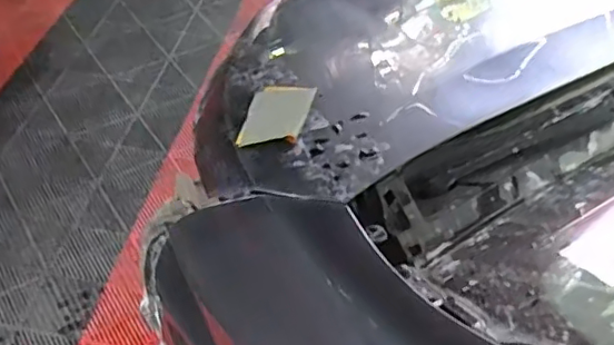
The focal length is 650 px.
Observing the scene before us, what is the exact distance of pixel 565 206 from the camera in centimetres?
61.9

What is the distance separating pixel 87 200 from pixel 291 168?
181.7cm

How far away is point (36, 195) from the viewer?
226.5 cm

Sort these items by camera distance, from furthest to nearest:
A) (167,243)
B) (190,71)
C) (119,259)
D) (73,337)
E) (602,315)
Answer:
1. (190,71)
2. (119,259)
3. (73,337)
4. (167,243)
5. (602,315)

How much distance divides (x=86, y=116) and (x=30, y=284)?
815mm

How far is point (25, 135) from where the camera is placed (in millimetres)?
2468

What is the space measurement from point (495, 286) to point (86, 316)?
5.676ft

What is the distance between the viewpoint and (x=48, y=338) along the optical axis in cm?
191.7

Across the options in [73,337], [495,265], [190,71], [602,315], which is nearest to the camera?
[602,315]

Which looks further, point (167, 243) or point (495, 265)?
point (167, 243)

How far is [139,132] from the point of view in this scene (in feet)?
8.43

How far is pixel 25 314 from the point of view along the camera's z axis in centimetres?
196.3

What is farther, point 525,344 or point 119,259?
point 119,259

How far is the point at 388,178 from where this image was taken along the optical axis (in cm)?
66.3

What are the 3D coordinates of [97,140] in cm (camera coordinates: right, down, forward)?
(-81.1, -12.3, 251.1)

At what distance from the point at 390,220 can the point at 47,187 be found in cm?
193.5

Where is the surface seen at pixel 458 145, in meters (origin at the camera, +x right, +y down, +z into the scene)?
(0.197, -0.035, 0.840)

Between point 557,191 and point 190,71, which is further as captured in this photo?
point 190,71

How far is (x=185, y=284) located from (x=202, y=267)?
0.04 m

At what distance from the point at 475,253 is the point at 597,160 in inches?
9.27

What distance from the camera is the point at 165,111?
2.68 meters

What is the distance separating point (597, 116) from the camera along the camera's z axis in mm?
750

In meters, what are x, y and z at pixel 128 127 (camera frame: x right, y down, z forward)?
(-0.713, -0.180, 2.590)
